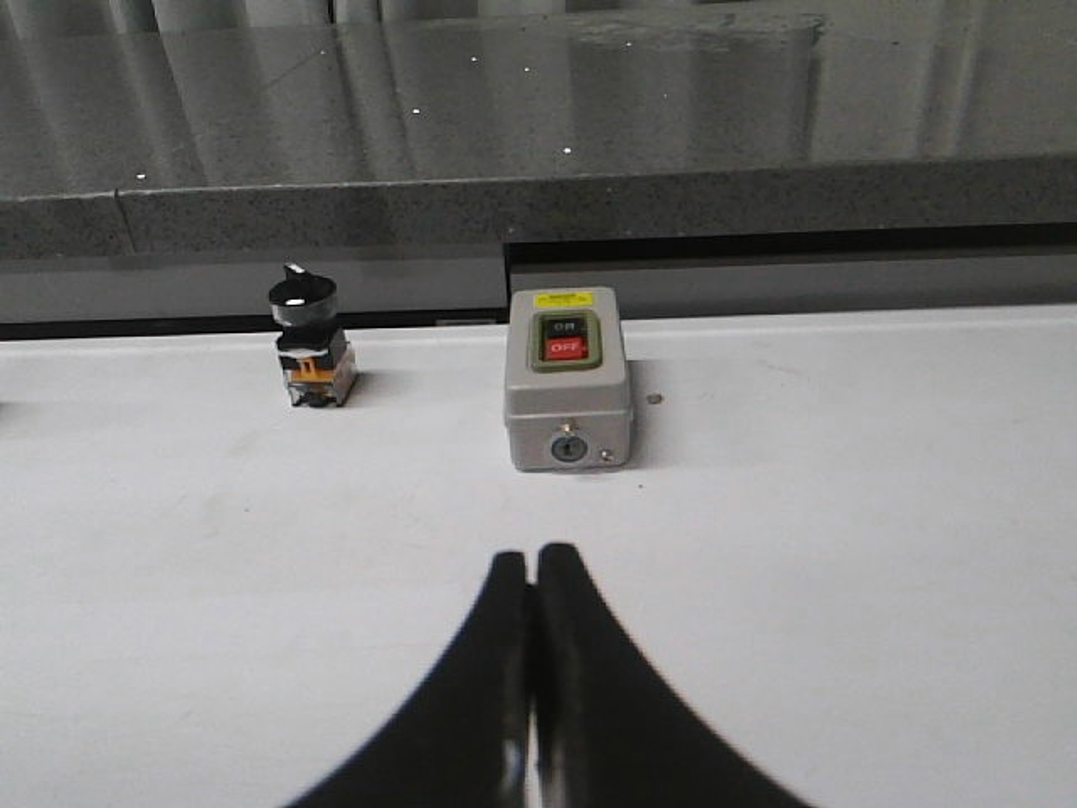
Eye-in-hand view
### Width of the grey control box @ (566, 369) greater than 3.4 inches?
nope

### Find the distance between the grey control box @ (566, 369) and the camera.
14.8 inches.

